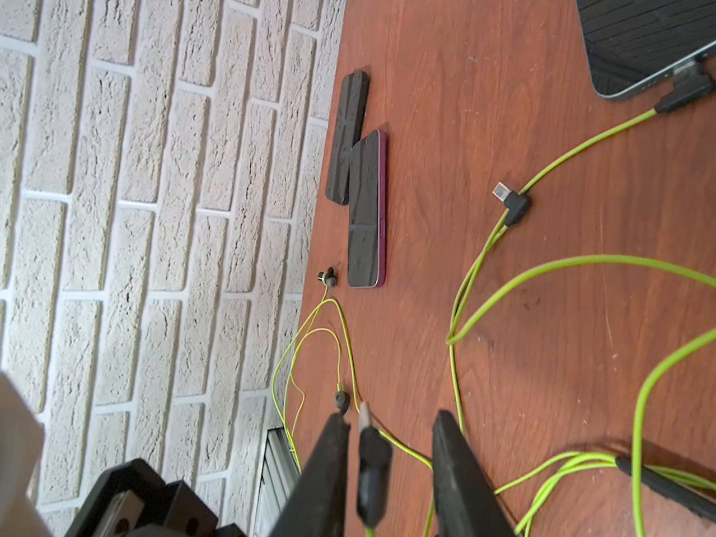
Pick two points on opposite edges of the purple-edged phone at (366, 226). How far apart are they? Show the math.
True size ~ 14.5 cm
Edge pixels: (366, 287), (367, 135)
Size in pixels = sqrt((367 - 366)**2 + (287 - 135)**2) = 152 px
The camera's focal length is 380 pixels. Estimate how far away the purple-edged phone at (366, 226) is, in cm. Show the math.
Distance from the camera = focal length * true size / size in pixels = 380 * 14.5 / 152 = 36.2 cm
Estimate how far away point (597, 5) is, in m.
0.180
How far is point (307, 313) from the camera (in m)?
0.510
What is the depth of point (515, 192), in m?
0.210
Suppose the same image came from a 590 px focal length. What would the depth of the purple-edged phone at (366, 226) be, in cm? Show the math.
Distance from the camera = focal length * true size / size in pixels = 590 * 14.5 / 152 = 56.3 cm
